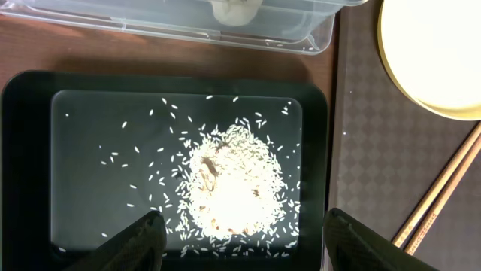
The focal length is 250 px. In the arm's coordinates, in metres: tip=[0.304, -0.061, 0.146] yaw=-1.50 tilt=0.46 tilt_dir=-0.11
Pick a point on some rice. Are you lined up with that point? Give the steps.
Rice: at (226, 189)
Going straight down, the gripper lands at: (227, 169)
Gap right in the picture ≈ -0.001 m
Gap up in the picture ≈ -0.020 m
Picture right, in the arm's axes = (cos(yaw), sin(yaw)) = (cos(-1.50), sin(-1.50)) = (0.071, -0.997)
Picture up, in the arm's axes = (-sin(yaw), cos(yaw)) = (0.997, 0.071)
Move = gap right × picture right + gap up × picture up = -0.001 × (0.071, -0.997) + (-0.020) × (0.997, 0.071) = (-0.020, 0.000) m
New position = tip + move = (0.304, -0.061) + (-0.020, 0.000) = (0.284, -0.061) m
Length of the move = √((-0.020)² + 0.000²) = 0.02000 m
Lined up (within 0.02 m)? 0.02000 ≥ 0.02, so no
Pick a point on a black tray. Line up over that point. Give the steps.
Black tray: at (30, 151)
Going straight down, the gripper lands at: (227, 169)
Gap right in the picture ≈ -0.176 m
Gap up in the picture ≈ 0.018 m
Picture right, in the arm's axes = (cos(yaw), sin(yaw)) = (cos(-1.50), sin(-1.50)) = (0.071, -0.997)
Picture up, in the arm's axes = (-sin(yaw), cos(yaw)) = (0.997, 0.071)
Move = gap right × picture right + gap up × picture up = -0.176 × (0.071, -0.997) + 0.018 × (0.997, 0.071) = (0.005, 0.177) m
New position = tip + move = (0.304, -0.061) + (0.005, 0.177) = (0.309, 0.116) m
Length of the move = √(0.005² + 0.177²) = 0.177 m
Lined up already (within 0.02 m)? 0.177 ≥ 0.02, so no
